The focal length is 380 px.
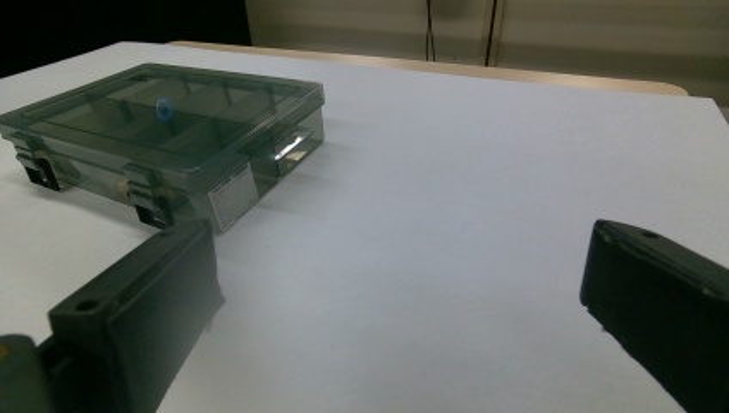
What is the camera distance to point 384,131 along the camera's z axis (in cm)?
31.1

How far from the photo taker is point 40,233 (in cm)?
23.1

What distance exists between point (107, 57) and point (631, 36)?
1.517 meters

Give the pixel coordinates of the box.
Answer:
(167, 133)

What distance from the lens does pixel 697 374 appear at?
6.2 cm

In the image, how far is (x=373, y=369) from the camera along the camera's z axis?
14.9 centimetres

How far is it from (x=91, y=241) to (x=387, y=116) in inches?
9.37

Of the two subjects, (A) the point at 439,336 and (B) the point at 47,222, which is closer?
(A) the point at 439,336

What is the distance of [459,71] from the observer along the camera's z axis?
481 millimetres

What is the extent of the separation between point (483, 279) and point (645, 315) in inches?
4.41

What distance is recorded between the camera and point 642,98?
0.334m

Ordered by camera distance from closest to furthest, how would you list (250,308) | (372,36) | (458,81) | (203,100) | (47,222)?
(250,308) → (47,222) → (203,100) → (458,81) → (372,36)

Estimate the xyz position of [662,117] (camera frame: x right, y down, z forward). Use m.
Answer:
(0.243, -0.072, 0.302)

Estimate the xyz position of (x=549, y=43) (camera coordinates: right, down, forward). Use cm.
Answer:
(67.7, -59.2, 135.6)

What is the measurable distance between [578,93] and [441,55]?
1262mm

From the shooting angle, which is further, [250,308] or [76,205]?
[76,205]

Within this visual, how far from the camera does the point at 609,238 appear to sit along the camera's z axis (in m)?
0.077

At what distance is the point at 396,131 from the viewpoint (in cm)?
30.9
